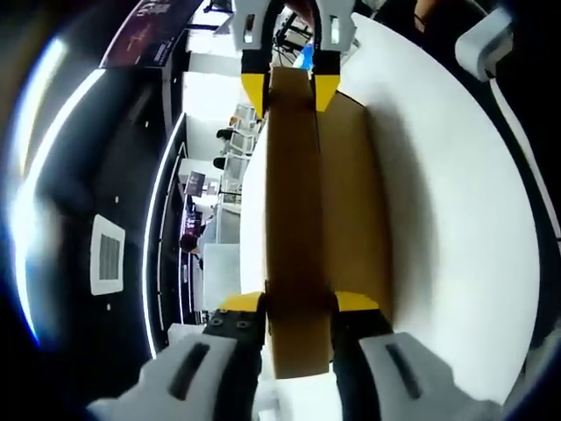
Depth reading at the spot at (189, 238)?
1.748 m.
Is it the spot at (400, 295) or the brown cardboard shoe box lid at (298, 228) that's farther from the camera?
The spot at (400, 295).
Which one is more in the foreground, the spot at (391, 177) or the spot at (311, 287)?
The spot at (311, 287).
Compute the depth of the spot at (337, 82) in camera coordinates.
0.130 m.
